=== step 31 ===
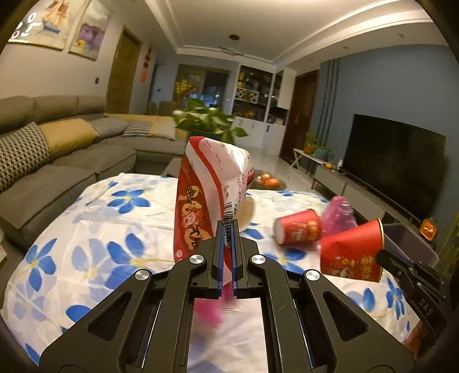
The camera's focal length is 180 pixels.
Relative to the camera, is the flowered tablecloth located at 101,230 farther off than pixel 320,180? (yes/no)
no
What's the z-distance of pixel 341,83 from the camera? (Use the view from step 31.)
Somewhere near 2.13 m.
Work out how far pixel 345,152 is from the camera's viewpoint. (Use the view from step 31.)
Depth: 2.18 m.
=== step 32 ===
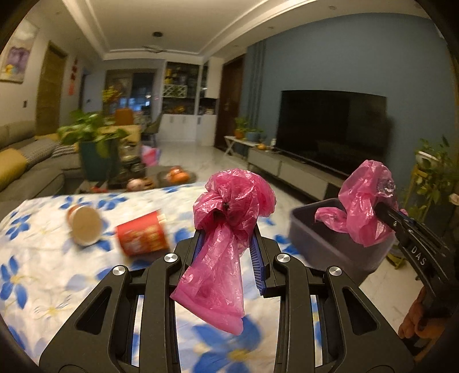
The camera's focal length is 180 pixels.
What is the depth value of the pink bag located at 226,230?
The camera is 0.10 m from the pink bag located at 226,230.
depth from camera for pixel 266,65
2.44 m, roughly.
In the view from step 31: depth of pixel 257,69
Maybe 4.20 m.
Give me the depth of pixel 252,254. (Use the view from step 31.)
It's about 0.08 m away.
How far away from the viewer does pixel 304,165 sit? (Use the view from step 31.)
I'd say 3.13 m.
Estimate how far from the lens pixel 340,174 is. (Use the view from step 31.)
The depth is 1.97 m.
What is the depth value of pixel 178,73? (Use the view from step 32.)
It's roughly 4.04 m from the lens.
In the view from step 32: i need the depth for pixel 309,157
1.81 m, roughly.
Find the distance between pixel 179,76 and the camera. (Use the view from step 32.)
The camera is 4.09 m from pixel 179,76.
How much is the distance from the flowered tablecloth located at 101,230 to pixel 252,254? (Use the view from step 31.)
0.25 m or so.
